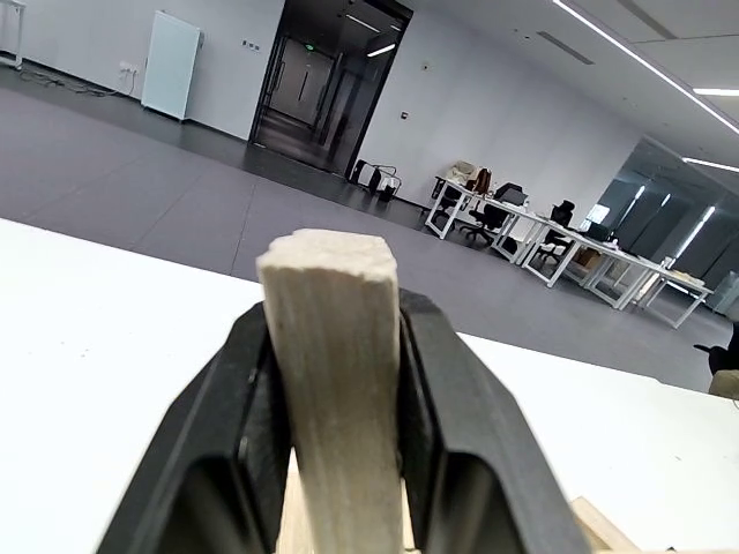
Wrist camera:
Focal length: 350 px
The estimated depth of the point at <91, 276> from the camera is 379 mm.
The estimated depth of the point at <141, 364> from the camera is 304 mm.
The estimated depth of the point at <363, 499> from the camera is 80 mm.
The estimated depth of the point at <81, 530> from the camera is 192 mm.
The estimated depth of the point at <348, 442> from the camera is 74 mm.
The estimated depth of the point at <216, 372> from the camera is 60 mm.
